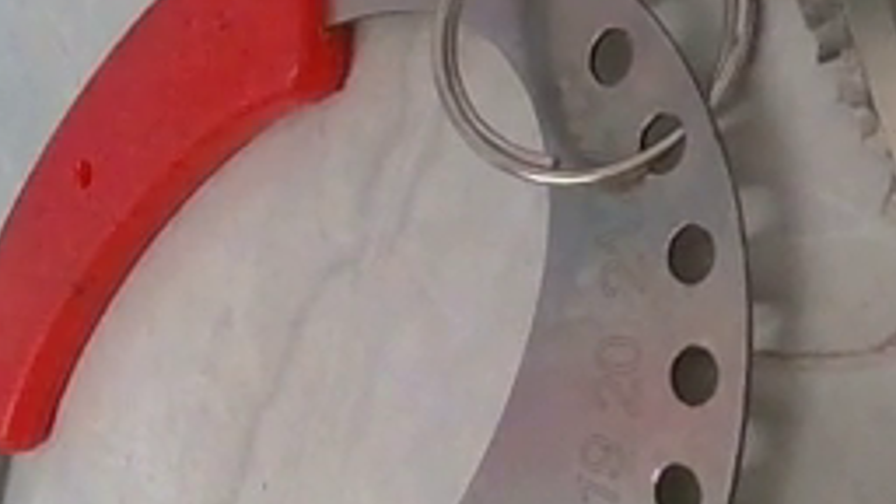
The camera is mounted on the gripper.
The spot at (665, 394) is 0.0 centimeters above the table.
